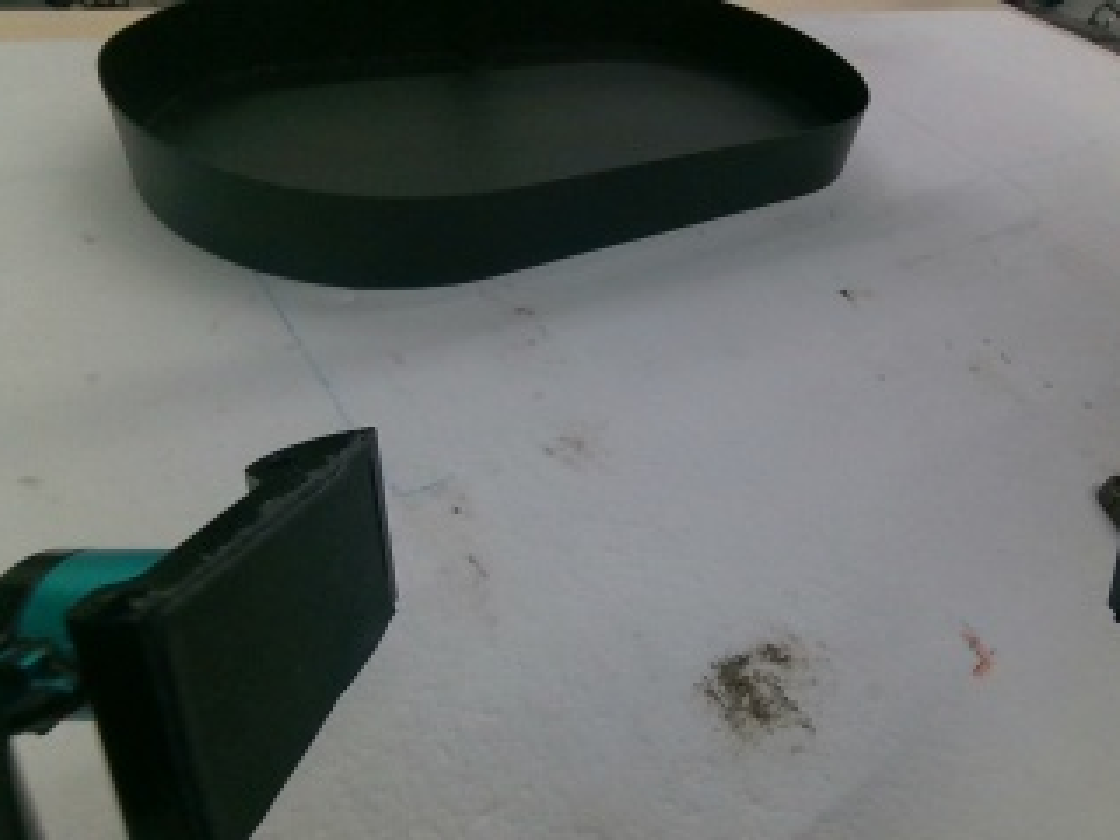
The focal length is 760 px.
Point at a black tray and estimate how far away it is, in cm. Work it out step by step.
Location: (379, 145)
Edge pixels: (124, 143), (848, 143)
Apparent size = 848 - 124 = 724 px
Real size ≈ 25.0 cm
Depth = focal length * real size / apparent size = 760 * 25.0 / 724 = 26.2 cm
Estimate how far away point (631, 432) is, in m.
0.203
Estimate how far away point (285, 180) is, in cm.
25.0
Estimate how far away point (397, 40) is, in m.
0.319
